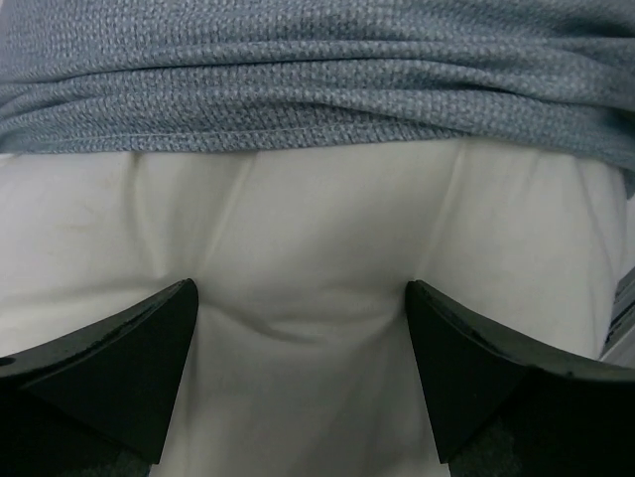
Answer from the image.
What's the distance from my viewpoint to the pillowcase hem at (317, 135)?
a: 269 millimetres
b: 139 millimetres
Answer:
b
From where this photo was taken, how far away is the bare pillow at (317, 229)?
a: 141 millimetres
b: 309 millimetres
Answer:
a
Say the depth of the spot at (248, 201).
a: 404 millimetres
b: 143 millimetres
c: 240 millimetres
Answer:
b
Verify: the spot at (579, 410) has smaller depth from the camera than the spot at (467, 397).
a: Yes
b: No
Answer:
a
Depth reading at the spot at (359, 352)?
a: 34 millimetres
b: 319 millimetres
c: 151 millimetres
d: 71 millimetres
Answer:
c
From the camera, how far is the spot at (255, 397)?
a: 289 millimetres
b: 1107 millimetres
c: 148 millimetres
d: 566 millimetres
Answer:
c
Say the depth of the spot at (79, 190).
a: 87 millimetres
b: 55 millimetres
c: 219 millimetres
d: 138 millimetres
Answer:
d
